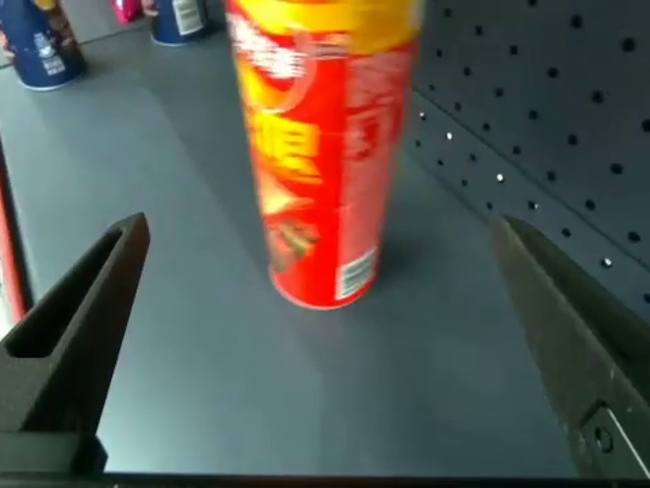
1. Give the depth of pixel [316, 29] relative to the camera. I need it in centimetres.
approx. 13.3 centimetres
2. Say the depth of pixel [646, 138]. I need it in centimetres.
approx. 21.1 centimetres
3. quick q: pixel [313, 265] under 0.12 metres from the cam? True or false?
false
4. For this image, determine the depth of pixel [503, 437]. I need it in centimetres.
approx. 23.3 centimetres
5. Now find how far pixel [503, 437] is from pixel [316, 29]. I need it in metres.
approx. 0.211 metres
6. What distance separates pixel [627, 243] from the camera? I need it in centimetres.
approx. 23.9 centimetres
